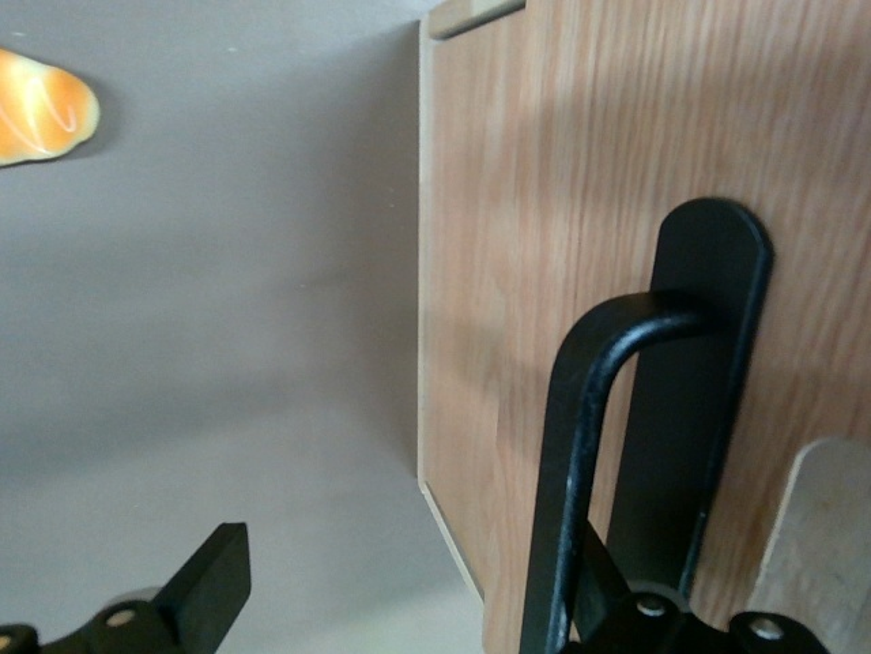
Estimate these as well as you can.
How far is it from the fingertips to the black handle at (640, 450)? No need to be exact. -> approximately 73 millimetres
